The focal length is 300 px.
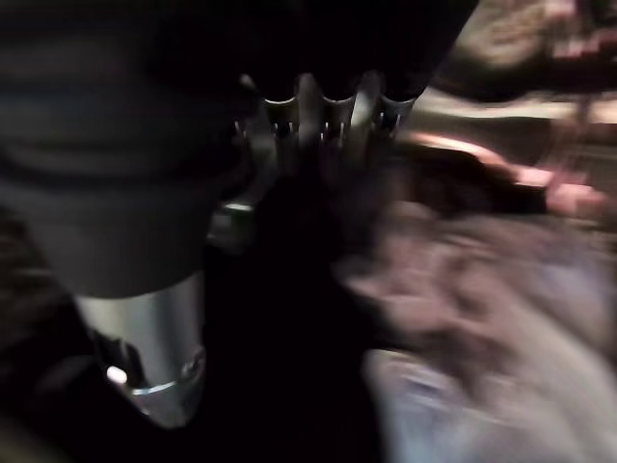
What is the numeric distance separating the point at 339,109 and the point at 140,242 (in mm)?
85

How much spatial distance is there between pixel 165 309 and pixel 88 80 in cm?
5.2

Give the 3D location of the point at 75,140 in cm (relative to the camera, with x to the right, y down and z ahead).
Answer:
(-3.5, -1.7, 4.9)

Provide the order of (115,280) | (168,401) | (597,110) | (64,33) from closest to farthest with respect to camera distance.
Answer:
(64,33)
(115,280)
(168,401)
(597,110)

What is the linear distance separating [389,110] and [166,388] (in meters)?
0.122

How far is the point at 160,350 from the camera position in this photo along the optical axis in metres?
0.086

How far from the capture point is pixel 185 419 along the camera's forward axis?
10.8 cm

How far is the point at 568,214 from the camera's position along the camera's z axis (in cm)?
16.3

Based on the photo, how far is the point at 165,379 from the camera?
0.308 feet

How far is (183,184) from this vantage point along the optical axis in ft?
0.201

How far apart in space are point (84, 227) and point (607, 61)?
11.24 inches

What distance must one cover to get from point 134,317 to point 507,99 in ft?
0.800

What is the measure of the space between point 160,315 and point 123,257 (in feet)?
0.068

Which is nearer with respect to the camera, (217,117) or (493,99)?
(217,117)

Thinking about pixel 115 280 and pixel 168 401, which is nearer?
pixel 115 280

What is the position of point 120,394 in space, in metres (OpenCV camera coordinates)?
(-0.079, 0.067, 0.139)

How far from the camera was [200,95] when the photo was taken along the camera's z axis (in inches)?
2.09

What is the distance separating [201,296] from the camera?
0.088 meters

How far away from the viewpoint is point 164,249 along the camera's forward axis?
0.068 metres

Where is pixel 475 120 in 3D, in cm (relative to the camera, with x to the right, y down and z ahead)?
(10.4, -7.3, 17.6)

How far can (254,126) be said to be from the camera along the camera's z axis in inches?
4.54

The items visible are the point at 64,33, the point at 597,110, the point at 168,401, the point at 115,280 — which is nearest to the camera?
the point at 64,33

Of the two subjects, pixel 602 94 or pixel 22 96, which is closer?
pixel 22 96
